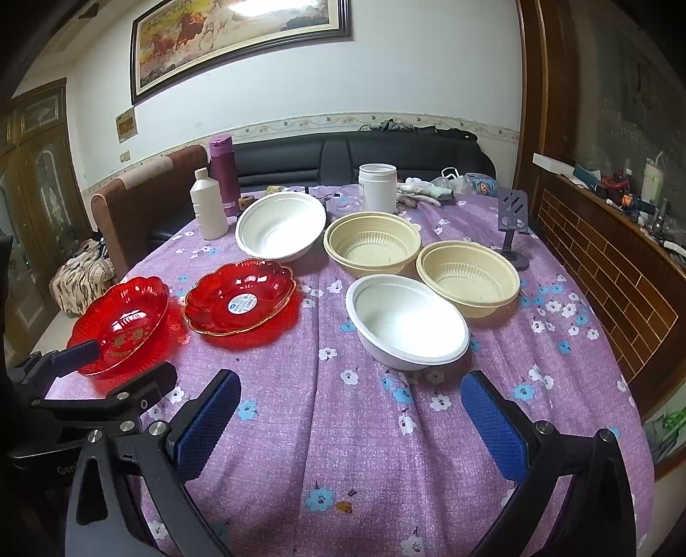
Q: Can you tell me whether the small white bowl at [405, 324] or the point at [332, 399] is closer to the camera?
A: the point at [332, 399]
Q: Is the large white bowl at [281, 232] nearer to the point the photo was taken from than the point at [546, 154]? Answer yes or no.
A: yes
Q: What's the depth to the stickered plate at [241, 296] in cm?
A: 36.7 centimeters
Q: Please identify which of the phone stand at [512, 223] and the point at [493, 396] is nearest the camera.
A: the point at [493, 396]
Q: how far is the phone stand at [512, 223] from the small white bowl at [405, 324] in real life
[cm]
A: 28.2 centimeters
Q: So how far away from us is the point at [503, 170] in this picture in cm?
A: 150.3 centimeters
Q: Is the point at [353, 271] nearer to the point the photo was taken from than the point at [430, 397]? Answer yes or no.
A: no
Q: How far is the stickered plate at [241, 296] away from the large white bowl at [281, 232] in cm?
A: 15.3 centimeters
